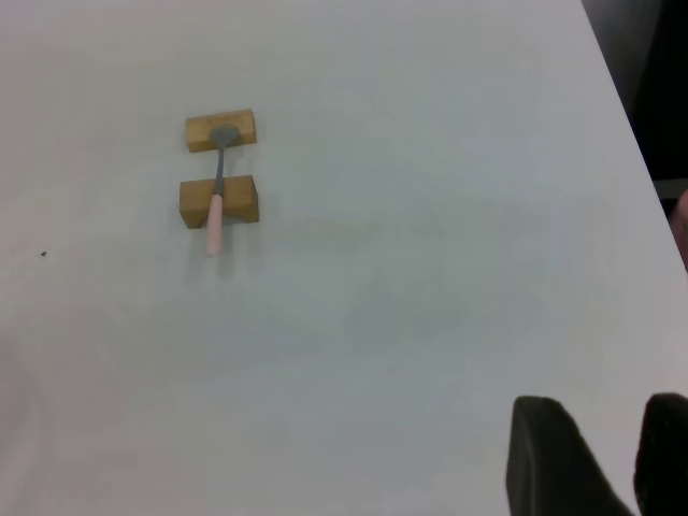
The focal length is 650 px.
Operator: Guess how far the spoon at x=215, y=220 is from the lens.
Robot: Approximately 49.1 centimetres.
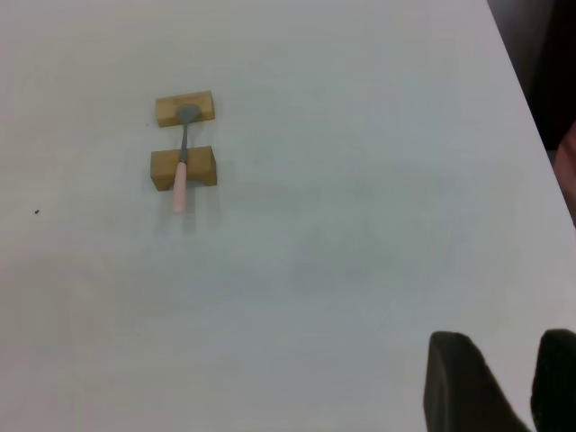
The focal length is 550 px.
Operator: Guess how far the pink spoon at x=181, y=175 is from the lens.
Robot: Approximately 49.3 centimetres.
